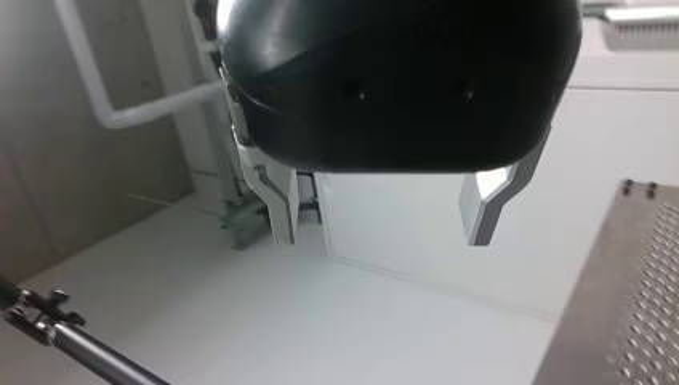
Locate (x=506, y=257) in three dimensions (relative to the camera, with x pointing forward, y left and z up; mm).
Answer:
(1454, -483, -149)

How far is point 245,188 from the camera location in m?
2.06

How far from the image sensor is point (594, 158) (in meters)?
1.18

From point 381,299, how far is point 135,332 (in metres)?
0.84

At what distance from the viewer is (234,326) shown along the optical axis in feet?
5.30

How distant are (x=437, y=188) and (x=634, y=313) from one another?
1023 mm

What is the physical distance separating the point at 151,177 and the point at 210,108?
0.78 meters

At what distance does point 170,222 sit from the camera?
2.39 metres

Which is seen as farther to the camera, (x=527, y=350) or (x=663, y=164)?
(x=527, y=350)

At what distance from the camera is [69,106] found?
207.1 cm

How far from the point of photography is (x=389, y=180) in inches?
61.97

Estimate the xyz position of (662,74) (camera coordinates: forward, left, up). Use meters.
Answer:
(1.019, -0.664, 0.278)

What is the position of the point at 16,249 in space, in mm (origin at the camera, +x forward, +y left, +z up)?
(2003, 1348, -172)

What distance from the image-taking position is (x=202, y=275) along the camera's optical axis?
1924 mm

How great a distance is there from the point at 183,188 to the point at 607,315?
2402 millimetres

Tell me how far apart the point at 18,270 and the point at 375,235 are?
1501mm

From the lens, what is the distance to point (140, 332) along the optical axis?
5.416 feet

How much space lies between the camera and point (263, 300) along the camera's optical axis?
5.656 feet

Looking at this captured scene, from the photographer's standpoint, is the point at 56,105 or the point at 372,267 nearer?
the point at 372,267

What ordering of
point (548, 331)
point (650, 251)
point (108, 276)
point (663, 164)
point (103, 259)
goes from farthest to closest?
point (103, 259), point (108, 276), point (548, 331), point (663, 164), point (650, 251)

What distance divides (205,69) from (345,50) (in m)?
1.86

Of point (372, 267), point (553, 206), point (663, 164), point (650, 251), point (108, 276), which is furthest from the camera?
point (108, 276)

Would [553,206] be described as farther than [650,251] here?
Yes
